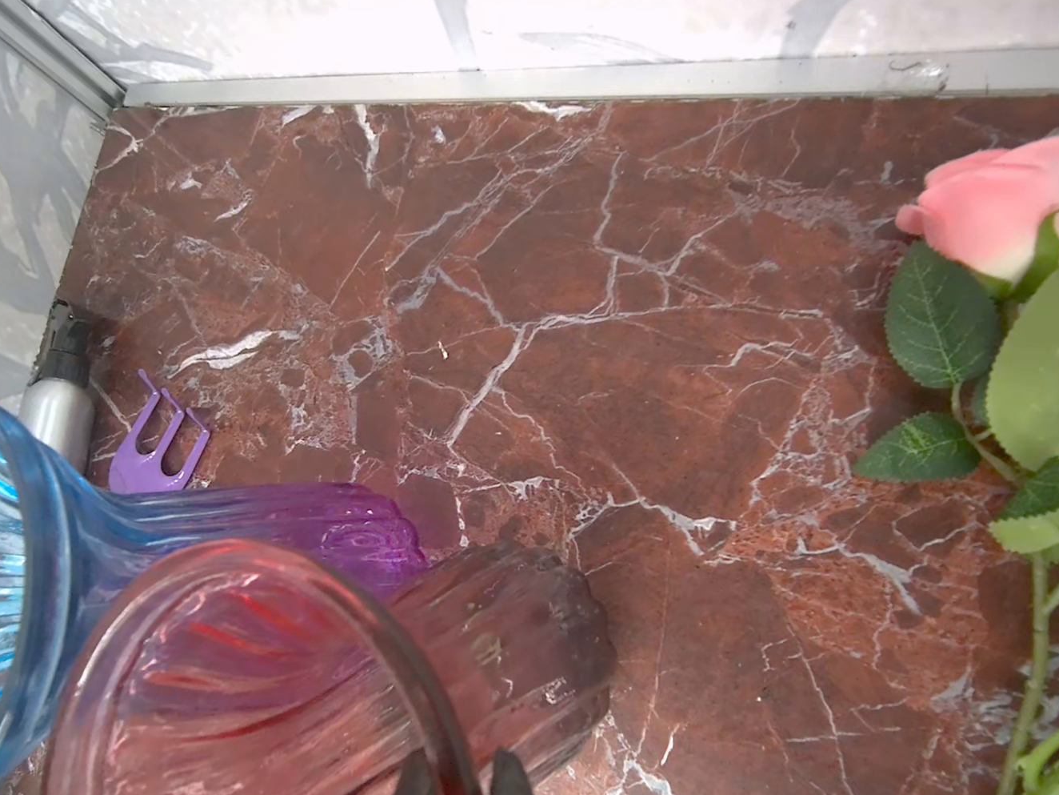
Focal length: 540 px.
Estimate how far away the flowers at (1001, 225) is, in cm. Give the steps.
Physical size ≈ 5.3 cm
Endpoints: (985, 150), (1014, 283)
Size in pixels = √((1014 - 985)² + (283 - 150)²) = 136 px
Distance = focal length · physical size / size in pixels = 540 · 5.3 / 136 = 21.0 cm
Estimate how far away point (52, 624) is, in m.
0.119
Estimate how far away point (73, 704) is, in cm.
11.6
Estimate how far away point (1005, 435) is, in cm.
21.2
